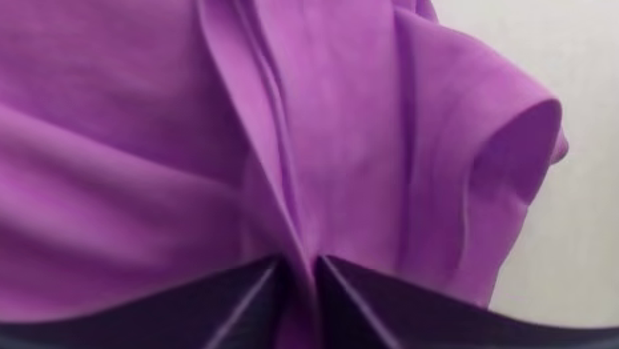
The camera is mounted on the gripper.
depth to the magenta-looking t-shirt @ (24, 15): 10.8 centimeters
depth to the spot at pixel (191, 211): 11.7 centimeters
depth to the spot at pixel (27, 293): 10.7 centimeters
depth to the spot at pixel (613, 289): 20.9 centimeters
